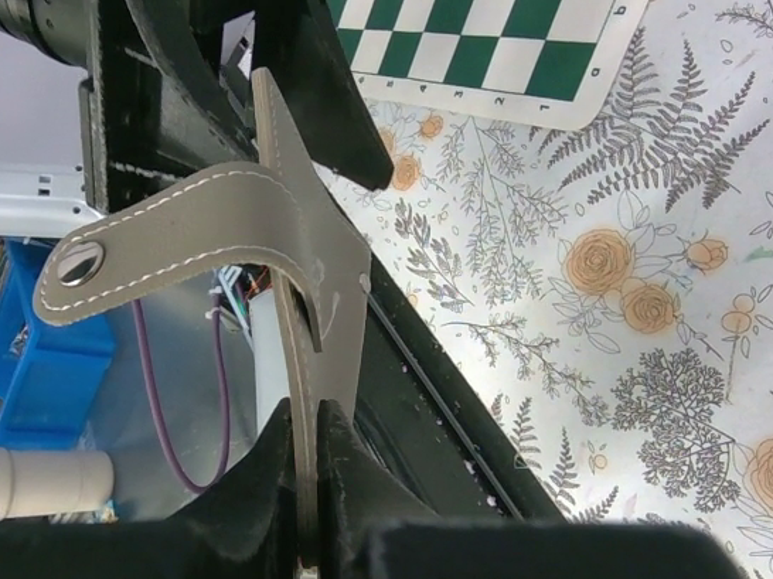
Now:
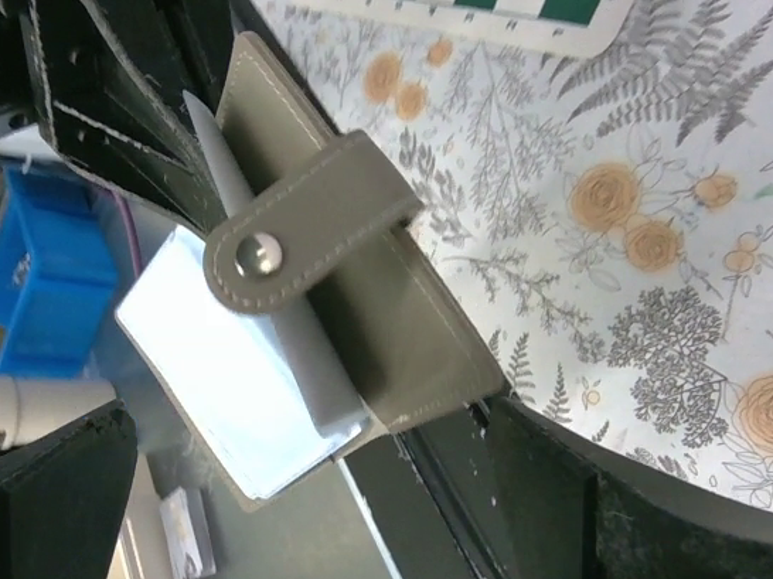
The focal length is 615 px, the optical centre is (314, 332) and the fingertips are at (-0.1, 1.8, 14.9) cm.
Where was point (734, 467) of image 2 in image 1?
[750, 532]
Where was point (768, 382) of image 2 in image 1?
out of view
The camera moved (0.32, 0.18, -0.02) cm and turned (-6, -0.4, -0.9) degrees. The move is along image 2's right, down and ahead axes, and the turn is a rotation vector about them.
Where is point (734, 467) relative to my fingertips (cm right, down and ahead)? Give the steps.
Match in image 1: (750, 532)
Lens distortion: small
Corrected for the turn = (750, 532) rotated by (6, 0.4, 0.9) degrees = (741, 470)
Disparity in x = 741 − 734 = 7 px, too small to triangulate
Depth by eye ≈ 30.1 cm
Right of the camera ≈ 20.8 cm
Down from the camera ≈ 6.7 cm
Offset = (right, down, depth) − fingertips = (20.8, 6.7, 30.1) − (-0.1, 1.8, 14.9) = (20.9, 4.9, 15.2) cm
If I closed now, would that point be between the fingertips? no
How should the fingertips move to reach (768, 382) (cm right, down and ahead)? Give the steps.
Match in image 1: out of view, so can't triangulate
Depth by eye ≈ 29.3 cm
Right of the camera ≈ 21.9 cm
Down from the camera ≈ 2.4 cm
Offset = (right, down, depth) − fingertips = (21.9, 2.4, 29.3) − (-0.1, 1.8, 14.9) = (22.0, 0.6, 14.4) cm
If I closed now, would that point be between the fingertips? no
